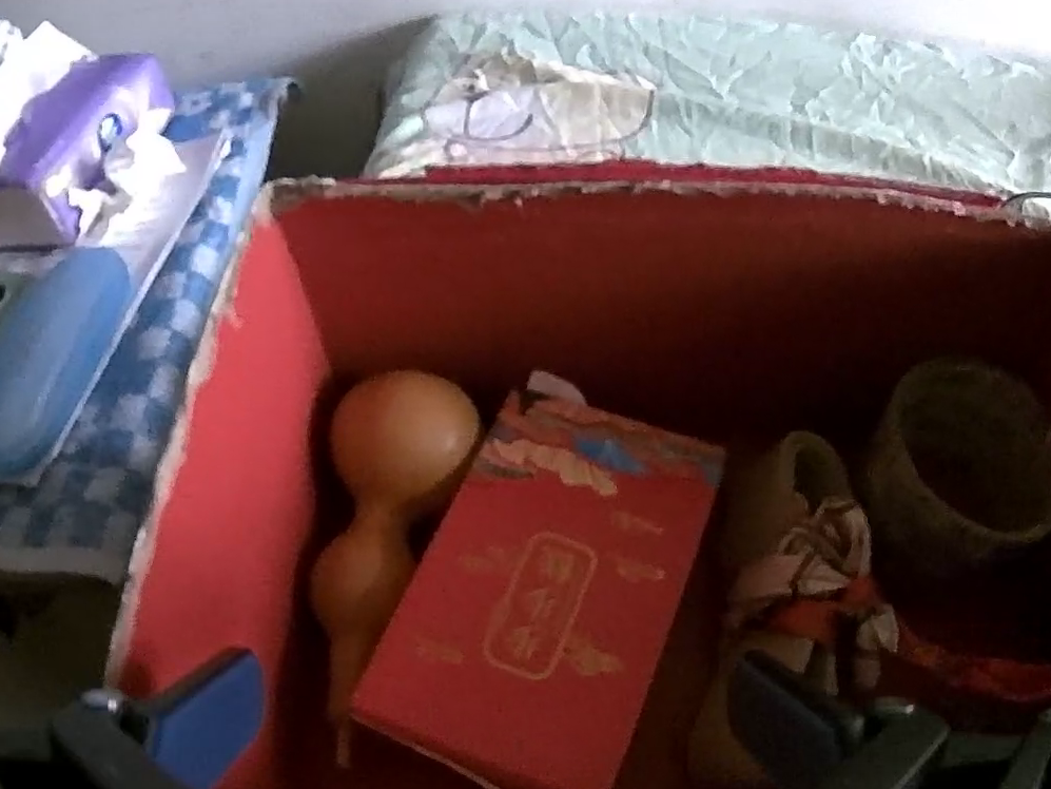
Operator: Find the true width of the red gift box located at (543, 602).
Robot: approx. 8 cm
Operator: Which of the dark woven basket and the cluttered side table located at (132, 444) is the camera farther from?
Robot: the cluttered side table
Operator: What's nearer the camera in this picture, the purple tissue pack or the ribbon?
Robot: the ribbon
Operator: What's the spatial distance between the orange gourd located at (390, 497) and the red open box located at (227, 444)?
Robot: approx. 7 cm
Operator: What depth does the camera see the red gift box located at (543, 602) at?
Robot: approx. 23 cm
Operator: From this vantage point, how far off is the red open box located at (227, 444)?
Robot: approx. 20 cm
